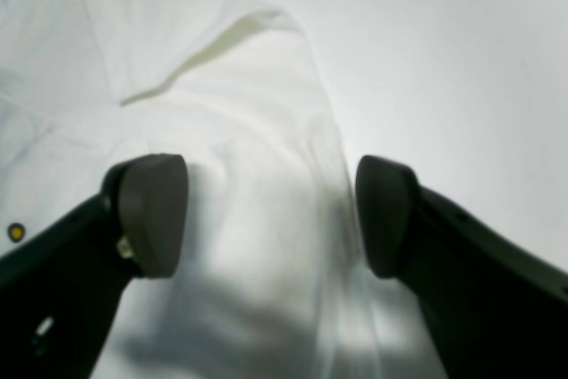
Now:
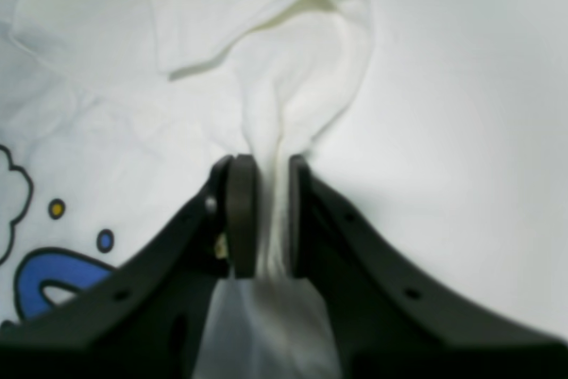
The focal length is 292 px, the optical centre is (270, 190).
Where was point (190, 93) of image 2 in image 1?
[142, 122]
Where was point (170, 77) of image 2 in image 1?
[122, 103]
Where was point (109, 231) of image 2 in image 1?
hidden
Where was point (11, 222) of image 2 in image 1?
out of view
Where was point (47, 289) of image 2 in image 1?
hidden
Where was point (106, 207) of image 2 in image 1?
hidden
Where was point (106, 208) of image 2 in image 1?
hidden
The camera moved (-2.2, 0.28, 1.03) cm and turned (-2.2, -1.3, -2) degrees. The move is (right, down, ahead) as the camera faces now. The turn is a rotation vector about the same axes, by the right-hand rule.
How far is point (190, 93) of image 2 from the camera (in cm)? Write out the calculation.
Match in image 1: (142, 122)
Lens distortion: small
Corrected for the turn = (142, 122) rotated by (2.2, 1.3, 2) degrees = (151, 106)
Disparity in x = 151 - 190 = -39 px
Pixels from centre = 151 - 270 = -119 px
Depth = (focal length * move right - pixels from centre * move ahead) / disparity = (292 * (-2.2) - (-119) * 1.03) / (-39) = (-642.4 - (-122.57)) / (-39) = -519.83 / (-39) = 13.3 cm
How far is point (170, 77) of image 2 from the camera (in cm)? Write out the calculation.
Match in image 1: (122, 103)
Lens distortion: small
Corrected for the turn = (122, 103) rotated by (2.2, 1.3, 2) degrees = (132, 87)
Disparity in x = 132 - 170 = -38 px
Pixels from centre = 132 - 270 = -138 px
Depth = (focal length * move right - pixels from centre * move ahead) / disparity = (292 * (-2.2) - (-138) * 1.03) / (-38) = (-642.4 - (-142.14)) / (-38) = -500.26 / (-38) = 13.2 cm
